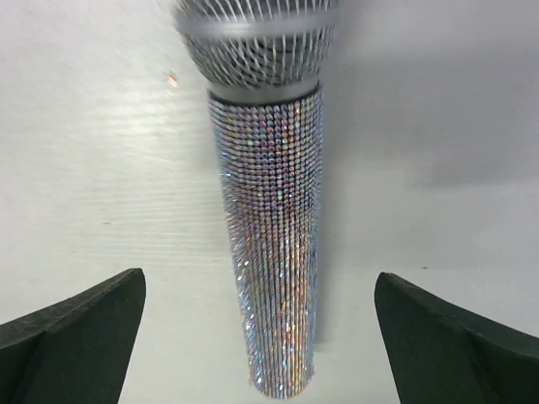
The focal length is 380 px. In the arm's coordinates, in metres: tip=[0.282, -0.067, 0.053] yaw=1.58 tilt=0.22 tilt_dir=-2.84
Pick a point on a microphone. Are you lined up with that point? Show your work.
Microphone: at (259, 50)
Going straight down, the gripper lands at: (260, 266)
Gap right in the image ≈ 0.001 m
Gap up in the image ≈ 0.082 m
Image right, in the arm's axes = (cos(yaw), sin(yaw)) = (cos(1.58), sin(1.58)) = (-0.009, 1.000)
Image up, in the arm's axes = (-sin(yaw), cos(yaw)) = (-1.000, -0.009)
Move = gap right * image right + gap up * image up = 0.001 * (-0.009, 1.000) + 0.082 * (-1.000, -0.009) = (-0.082, 0.000) m
New position = tip + move = (0.282, -0.067) + (-0.082, 0.000) = (0.200, -0.067) m
Length of the move = sqrt((-0.082)^2 + 0.000^2) = 0.082 m
Lined up (within 0.02 m)? 0.082 >= 0.02, so no
